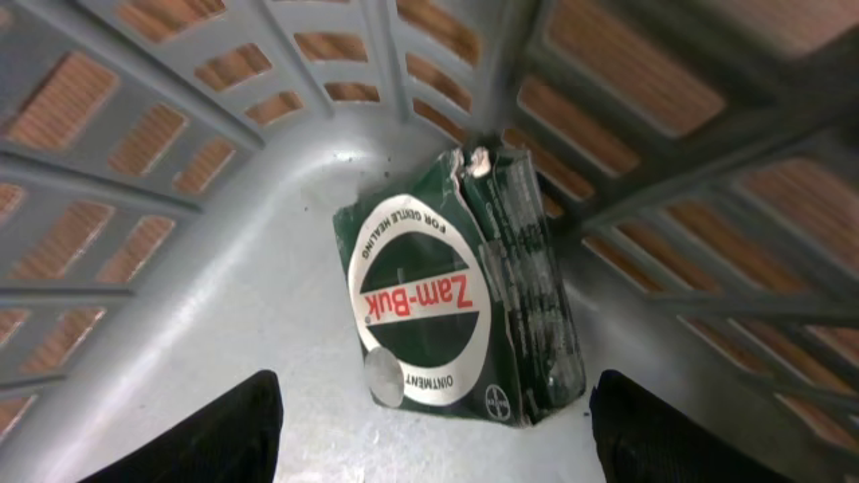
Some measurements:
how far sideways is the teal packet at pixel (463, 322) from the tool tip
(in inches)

0.3 in to the right.

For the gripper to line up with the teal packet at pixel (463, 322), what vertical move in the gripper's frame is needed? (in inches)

0.4 in up.

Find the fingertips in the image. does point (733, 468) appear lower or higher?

Lower.

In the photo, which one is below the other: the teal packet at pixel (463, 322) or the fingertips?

The fingertips.

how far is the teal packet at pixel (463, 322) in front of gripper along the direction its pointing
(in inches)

0.5 in.

